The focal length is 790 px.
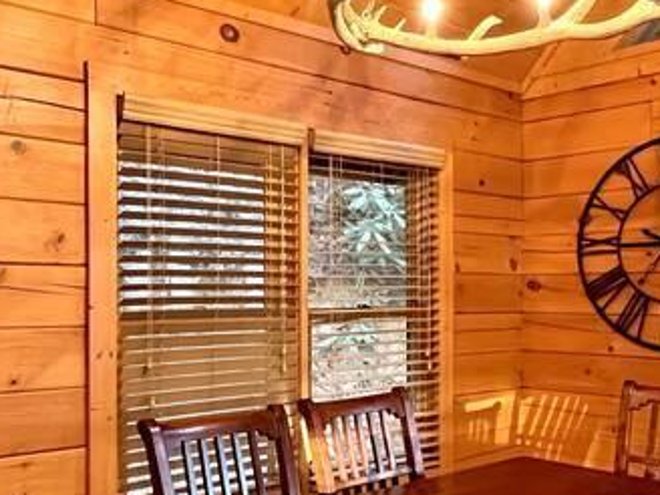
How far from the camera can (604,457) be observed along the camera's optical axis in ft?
11.1

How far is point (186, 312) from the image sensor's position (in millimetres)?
2638

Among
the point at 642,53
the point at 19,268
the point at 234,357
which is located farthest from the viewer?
the point at 642,53

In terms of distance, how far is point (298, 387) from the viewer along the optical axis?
9.44 feet

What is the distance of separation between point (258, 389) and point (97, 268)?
2.43 ft

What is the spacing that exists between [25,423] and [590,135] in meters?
2.60

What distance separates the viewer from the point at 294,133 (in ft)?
9.53

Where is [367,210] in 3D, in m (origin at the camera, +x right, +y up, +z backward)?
(0.15, 0.15, -3.25)

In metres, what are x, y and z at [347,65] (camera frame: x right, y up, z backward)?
(0.07, 0.70, -3.13)

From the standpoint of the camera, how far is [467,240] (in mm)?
3515

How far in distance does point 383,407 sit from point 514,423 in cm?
150

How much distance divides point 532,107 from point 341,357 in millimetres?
1595

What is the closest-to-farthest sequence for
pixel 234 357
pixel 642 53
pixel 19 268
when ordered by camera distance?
pixel 19 268 → pixel 234 357 → pixel 642 53

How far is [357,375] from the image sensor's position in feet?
10.3

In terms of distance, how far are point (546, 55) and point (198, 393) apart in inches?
90.1

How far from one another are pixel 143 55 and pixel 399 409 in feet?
4.47

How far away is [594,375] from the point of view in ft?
11.3

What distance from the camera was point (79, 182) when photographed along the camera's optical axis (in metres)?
2.40

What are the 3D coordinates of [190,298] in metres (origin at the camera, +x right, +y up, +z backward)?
(-0.46, -0.17, -2.65)

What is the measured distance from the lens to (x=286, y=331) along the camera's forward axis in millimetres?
2880

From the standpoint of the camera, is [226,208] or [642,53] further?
[642,53]

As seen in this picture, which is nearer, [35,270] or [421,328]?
[35,270]

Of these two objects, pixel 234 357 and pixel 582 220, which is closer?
pixel 234 357
